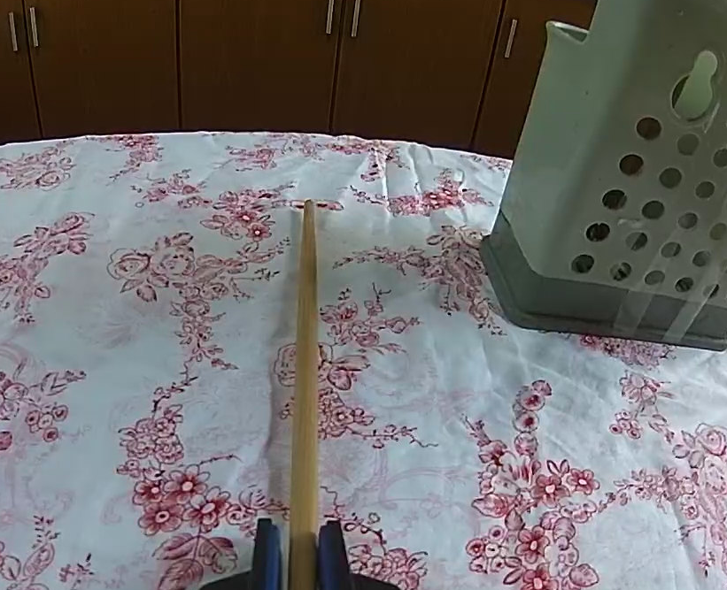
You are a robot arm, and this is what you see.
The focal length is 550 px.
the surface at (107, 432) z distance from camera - 0.135 m
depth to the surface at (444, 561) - 0.123 m
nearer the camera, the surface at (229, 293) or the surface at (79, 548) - the surface at (79, 548)
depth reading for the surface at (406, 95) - 1.312 m
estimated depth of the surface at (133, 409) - 0.142 m
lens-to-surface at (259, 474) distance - 0.134 m
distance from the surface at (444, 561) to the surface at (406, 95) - 1.324 m
